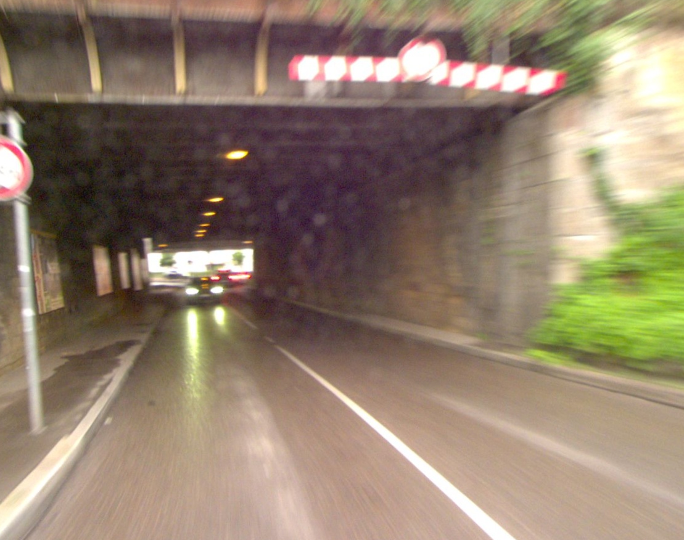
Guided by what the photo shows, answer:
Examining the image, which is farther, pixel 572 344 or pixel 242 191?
pixel 242 191

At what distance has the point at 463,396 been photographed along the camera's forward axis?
7.40 meters

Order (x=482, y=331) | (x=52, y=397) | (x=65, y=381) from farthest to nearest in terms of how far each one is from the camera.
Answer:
1. (x=482, y=331)
2. (x=65, y=381)
3. (x=52, y=397)

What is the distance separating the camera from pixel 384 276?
16.6m

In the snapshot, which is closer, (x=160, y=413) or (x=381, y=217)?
(x=160, y=413)

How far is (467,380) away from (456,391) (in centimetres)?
77

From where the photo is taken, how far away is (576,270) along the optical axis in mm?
8986

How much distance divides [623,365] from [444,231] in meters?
5.89

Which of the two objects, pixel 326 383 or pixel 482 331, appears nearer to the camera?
pixel 326 383

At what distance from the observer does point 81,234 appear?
17.1 meters

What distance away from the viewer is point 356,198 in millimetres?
19189

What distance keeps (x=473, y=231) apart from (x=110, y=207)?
15.9 metres

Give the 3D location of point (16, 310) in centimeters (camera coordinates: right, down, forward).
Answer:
(-605, 75, 1006)

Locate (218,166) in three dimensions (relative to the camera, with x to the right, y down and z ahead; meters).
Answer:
(-3.20, -2.62, 14.23)

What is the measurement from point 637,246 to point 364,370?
4.68m

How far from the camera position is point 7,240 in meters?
9.97

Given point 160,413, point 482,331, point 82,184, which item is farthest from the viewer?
point 82,184

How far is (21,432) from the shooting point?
19.7ft

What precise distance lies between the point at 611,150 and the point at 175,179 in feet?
35.7

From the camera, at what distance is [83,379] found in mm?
9186

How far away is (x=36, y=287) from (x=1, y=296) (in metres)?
2.25

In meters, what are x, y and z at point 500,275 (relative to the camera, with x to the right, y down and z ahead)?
(2.87, 0.13, 10.48)

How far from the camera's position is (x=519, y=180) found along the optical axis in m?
9.95
